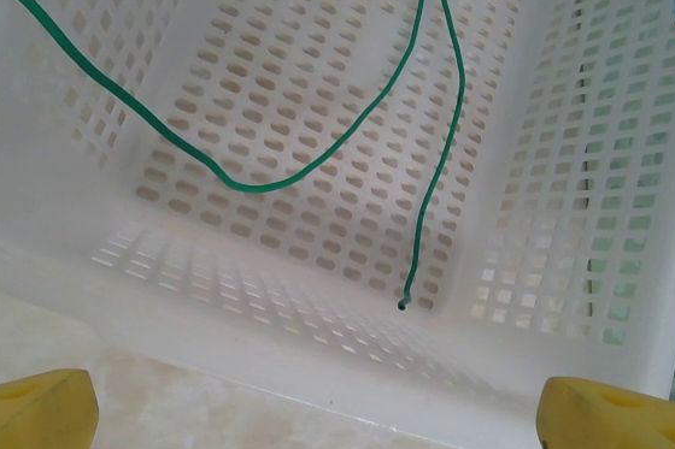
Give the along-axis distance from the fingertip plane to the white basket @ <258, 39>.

19.7cm.

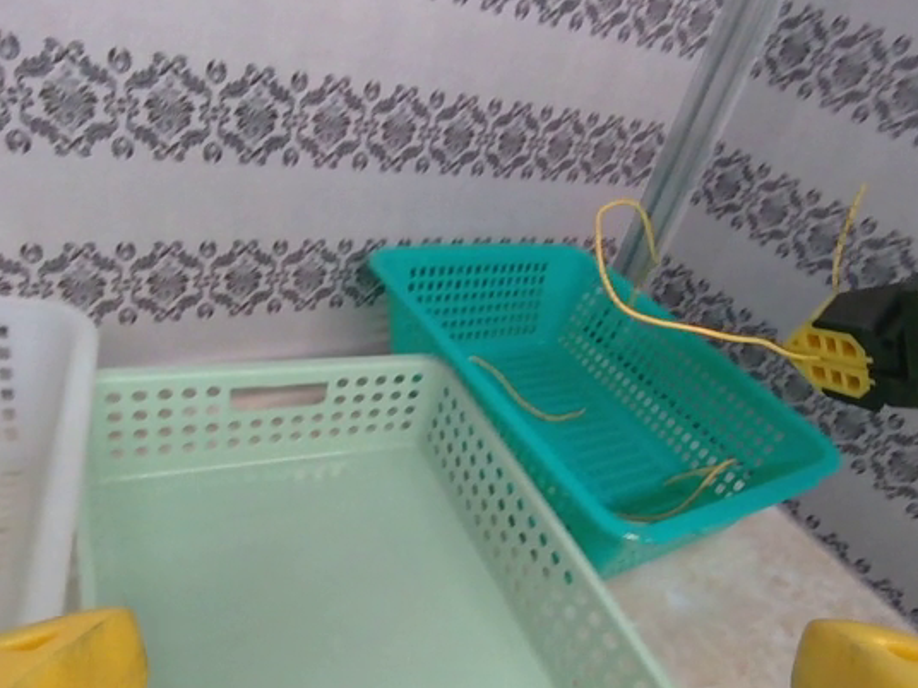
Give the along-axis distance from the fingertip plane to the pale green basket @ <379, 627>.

23.9cm.

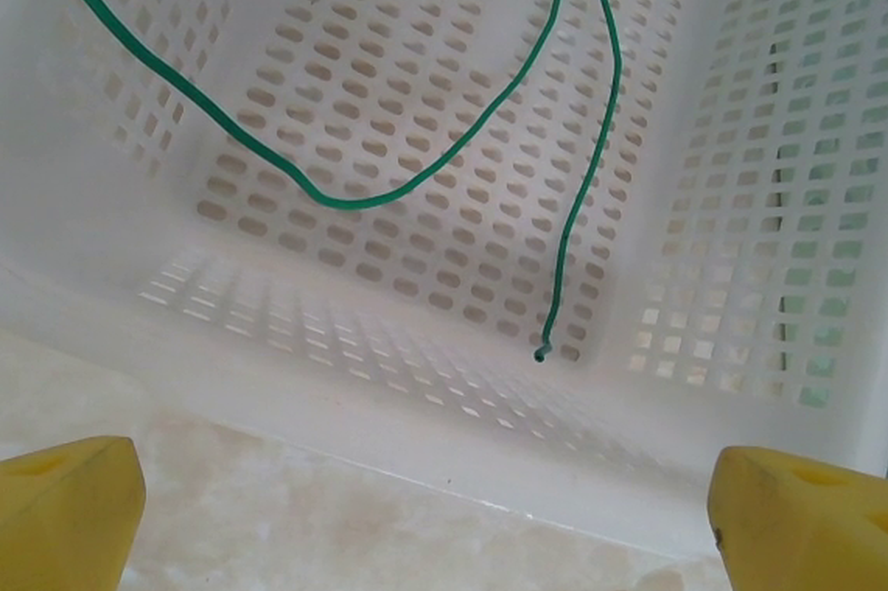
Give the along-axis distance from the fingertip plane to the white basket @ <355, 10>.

19.8cm.

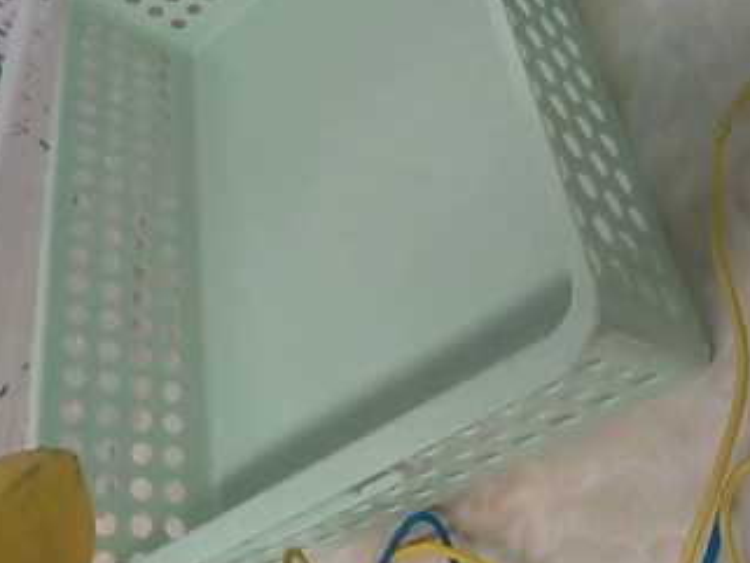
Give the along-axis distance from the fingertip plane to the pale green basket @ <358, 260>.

26.1cm.

